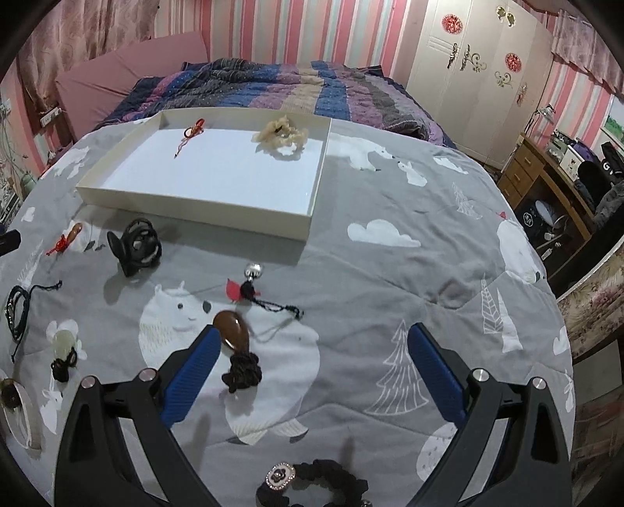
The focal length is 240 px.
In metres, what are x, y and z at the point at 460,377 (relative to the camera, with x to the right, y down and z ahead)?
(0.052, 0.043, 0.065)

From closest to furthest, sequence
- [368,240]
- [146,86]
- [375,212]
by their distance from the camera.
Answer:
1. [368,240]
2. [375,212]
3. [146,86]

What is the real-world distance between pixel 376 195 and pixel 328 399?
0.233 metres

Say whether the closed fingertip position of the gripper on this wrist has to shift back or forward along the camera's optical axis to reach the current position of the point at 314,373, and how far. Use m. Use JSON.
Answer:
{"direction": "forward", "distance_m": 0.030}

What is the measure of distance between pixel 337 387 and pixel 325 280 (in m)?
0.090

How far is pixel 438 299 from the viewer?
207mm

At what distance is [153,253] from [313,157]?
0.240 metres

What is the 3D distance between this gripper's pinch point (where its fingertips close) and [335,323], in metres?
0.060

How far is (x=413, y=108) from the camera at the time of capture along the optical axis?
4.039 ft

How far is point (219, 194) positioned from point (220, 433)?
0.236 metres

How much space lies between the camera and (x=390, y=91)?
1.454m

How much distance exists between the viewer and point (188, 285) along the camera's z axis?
18.5cm

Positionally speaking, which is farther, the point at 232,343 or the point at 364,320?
the point at 364,320

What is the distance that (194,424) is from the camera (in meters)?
0.122

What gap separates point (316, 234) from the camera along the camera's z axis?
0.775 ft

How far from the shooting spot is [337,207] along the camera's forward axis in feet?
0.863

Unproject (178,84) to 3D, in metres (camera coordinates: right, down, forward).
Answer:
(-0.899, -1.153, 1.119)

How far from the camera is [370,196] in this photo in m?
0.281

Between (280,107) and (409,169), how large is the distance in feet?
2.887

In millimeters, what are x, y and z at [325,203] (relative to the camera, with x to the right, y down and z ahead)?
(14, -59, 265)

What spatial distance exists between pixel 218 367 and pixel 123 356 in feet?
0.282

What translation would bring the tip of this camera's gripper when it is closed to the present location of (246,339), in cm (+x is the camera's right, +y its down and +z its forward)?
(-4.9, 2.4, 3.3)

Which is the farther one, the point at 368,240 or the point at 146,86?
the point at 146,86

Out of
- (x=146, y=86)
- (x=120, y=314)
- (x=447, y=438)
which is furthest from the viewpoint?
(x=146, y=86)

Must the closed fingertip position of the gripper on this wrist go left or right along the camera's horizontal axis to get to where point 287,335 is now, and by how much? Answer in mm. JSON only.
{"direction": "left", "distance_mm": 20}

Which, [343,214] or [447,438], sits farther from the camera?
[343,214]

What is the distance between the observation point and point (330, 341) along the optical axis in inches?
6.90
